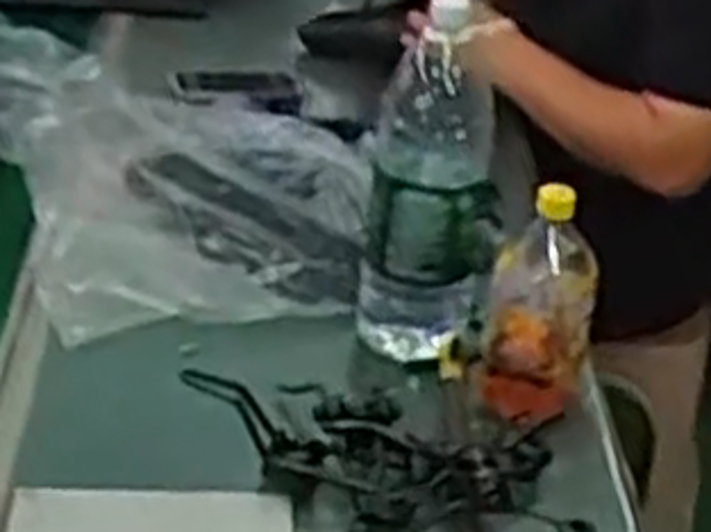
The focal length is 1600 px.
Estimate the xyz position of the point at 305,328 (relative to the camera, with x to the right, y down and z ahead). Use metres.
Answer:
(-0.047, 0.060, 1.536)

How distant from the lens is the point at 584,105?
69.02 inches

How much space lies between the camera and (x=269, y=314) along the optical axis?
4.974 feet

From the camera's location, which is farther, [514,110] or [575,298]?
[514,110]

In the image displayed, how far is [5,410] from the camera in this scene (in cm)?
138.6

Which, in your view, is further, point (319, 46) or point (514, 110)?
point (319, 46)

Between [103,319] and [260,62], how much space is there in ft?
2.516

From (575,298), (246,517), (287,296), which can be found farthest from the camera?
(287,296)

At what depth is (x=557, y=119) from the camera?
1784 mm

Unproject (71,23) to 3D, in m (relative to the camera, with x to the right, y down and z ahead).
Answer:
(-0.379, -0.323, 2.244)

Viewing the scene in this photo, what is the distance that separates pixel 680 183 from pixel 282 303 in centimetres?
48.5

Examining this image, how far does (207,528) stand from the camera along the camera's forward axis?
3.920 ft

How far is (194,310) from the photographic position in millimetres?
1497

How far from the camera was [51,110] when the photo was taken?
154.5cm

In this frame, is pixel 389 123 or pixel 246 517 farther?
pixel 389 123

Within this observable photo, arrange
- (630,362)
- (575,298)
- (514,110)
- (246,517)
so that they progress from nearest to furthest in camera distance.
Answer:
(246,517), (575,298), (514,110), (630,362)

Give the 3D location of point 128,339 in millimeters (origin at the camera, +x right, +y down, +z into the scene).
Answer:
(-203, 67, 1467)

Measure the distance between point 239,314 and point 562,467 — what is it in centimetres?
37.5

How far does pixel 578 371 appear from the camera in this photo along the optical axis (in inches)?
52.42

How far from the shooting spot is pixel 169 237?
1528mm

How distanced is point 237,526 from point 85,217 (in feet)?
1.371

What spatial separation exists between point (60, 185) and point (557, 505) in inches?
22.38

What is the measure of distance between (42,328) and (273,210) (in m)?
0.248
